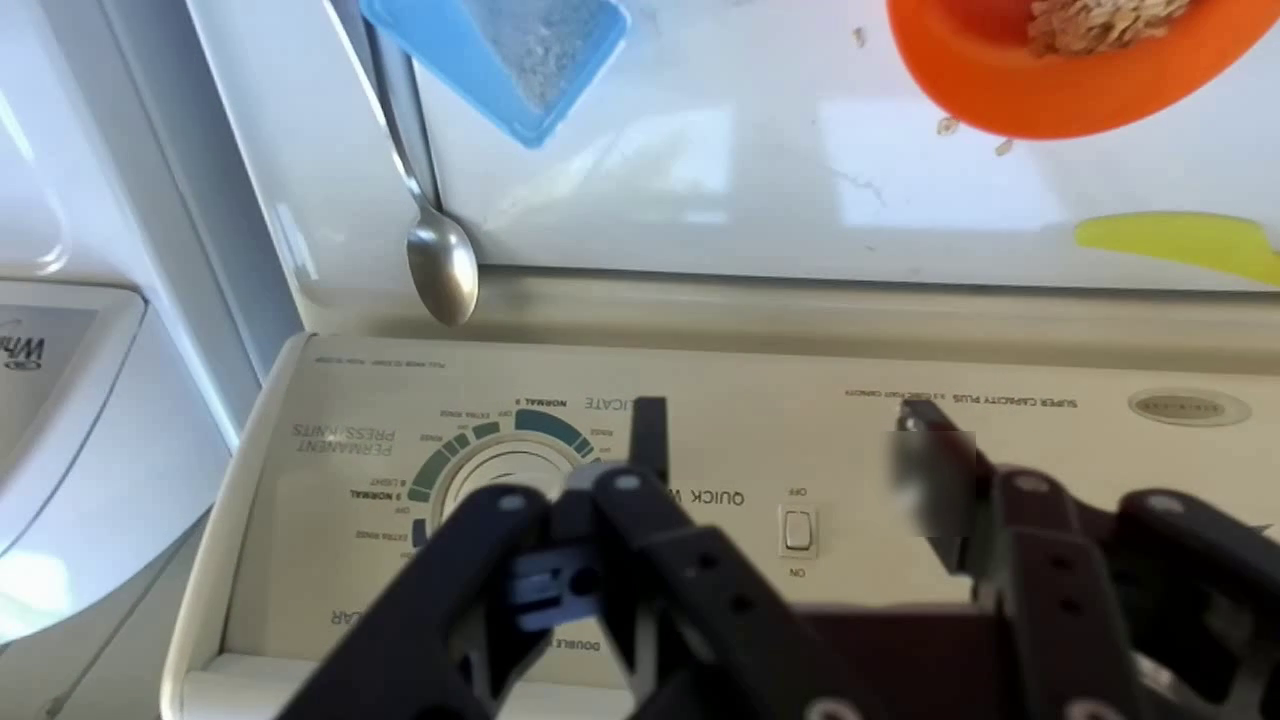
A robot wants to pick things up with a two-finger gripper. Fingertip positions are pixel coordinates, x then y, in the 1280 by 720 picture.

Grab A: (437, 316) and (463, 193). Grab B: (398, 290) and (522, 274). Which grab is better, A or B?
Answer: B

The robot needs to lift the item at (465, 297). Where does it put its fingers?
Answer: [[398, 265], [502, 251]]

